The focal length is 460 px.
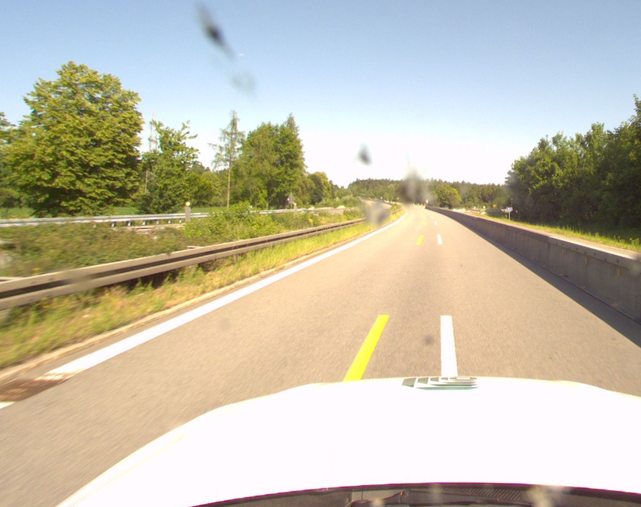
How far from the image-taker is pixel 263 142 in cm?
5712

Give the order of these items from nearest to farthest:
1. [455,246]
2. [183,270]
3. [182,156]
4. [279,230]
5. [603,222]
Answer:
[183,270] → [279,230] → [455,246] → [603,222] → [182,156]

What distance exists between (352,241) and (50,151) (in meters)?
17.8

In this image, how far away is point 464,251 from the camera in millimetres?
14356

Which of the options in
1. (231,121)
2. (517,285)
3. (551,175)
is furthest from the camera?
(231,121)

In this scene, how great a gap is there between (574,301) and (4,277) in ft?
24.3

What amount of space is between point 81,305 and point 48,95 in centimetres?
2728

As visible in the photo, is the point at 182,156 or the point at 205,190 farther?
the point at 205,190

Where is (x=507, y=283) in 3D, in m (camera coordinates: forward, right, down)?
(8.48, 3.64, 0.60)

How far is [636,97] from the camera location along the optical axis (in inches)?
941

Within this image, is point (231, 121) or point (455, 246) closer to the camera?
point (455, 246)

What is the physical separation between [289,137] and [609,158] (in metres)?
41.4

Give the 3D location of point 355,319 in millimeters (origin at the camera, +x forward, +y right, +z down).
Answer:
(6434, 532, 870)

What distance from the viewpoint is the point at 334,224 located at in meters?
20.8

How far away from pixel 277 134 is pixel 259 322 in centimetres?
5772

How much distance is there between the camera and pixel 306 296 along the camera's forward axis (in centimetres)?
824

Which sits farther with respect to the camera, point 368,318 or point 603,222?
point 603,222

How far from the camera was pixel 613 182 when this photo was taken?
2430 centimetres

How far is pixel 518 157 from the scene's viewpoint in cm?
6282

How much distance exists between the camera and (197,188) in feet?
149

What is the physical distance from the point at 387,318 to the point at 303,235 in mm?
10258

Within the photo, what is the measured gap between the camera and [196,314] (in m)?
7.43

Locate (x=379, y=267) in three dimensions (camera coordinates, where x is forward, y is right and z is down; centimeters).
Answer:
(1158, 153, 33)
